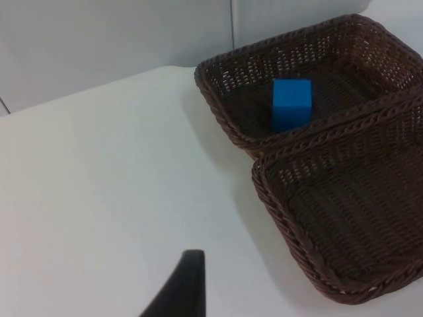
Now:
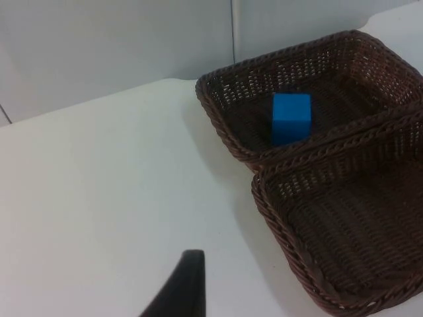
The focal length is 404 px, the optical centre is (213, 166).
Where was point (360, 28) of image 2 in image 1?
[361, 12]
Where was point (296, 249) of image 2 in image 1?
[297, 236]
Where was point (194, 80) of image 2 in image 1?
[193, 68]
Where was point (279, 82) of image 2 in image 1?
[279, 68]
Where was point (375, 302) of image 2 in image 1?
[376, 287]
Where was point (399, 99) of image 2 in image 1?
[400, 84]
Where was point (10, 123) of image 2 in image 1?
[9, 113]
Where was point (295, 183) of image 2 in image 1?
[296, 170]
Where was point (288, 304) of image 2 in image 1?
[289, 290]
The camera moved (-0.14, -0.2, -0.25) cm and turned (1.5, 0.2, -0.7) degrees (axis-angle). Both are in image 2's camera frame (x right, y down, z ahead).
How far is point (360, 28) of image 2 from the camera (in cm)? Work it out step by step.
In image 1: (361, 12)
Lens distortion: small
With the camera's turn undone = (361, 12) rotated by (-1.5, -0.2, 0.7) degrees = (360, 26)
Shift in y = 26 - 28 = -2 px, too small to triangulate
Depth by eye ≈ 77.2 cm
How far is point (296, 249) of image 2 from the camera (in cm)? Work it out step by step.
In image 1: (297, 236)
Lens distortion: small
With the camera's turn undone = (297, 236) rotated by (-1.5, -0.2, 0.7) degrees = (295, 248)
Shift in x = 295 - 296 = -1 px, too small to triangulate
Depth by eye ≈ 41.0 cm
